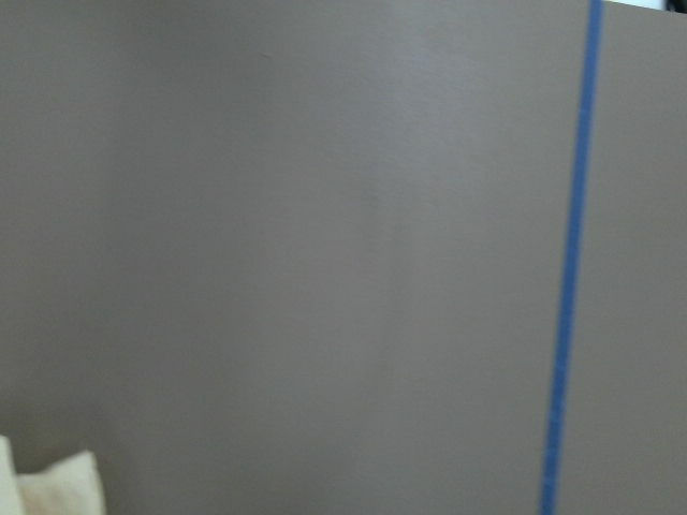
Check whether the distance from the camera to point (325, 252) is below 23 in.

Yes

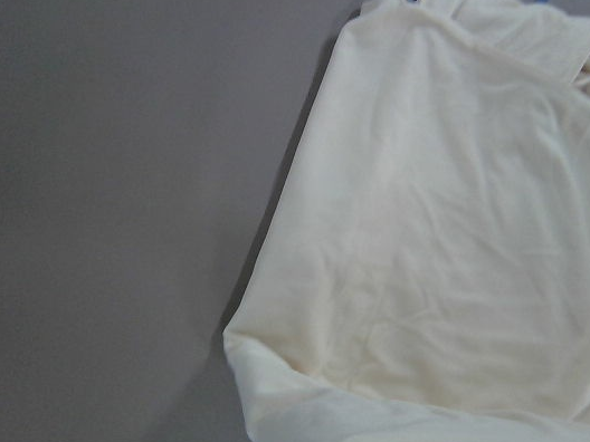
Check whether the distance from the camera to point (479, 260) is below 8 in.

No

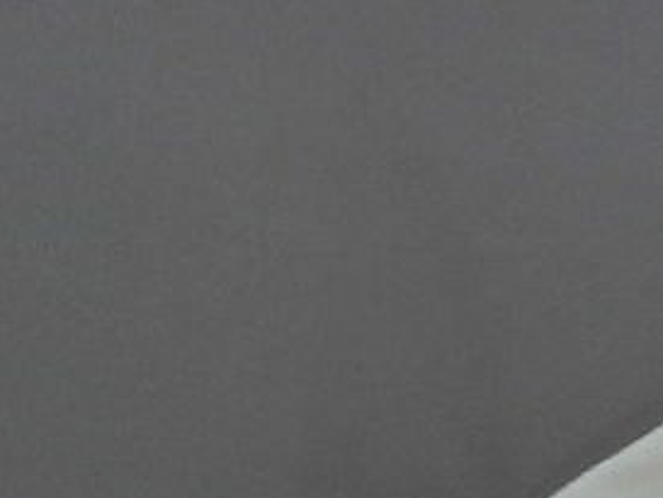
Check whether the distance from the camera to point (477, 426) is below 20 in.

Yes

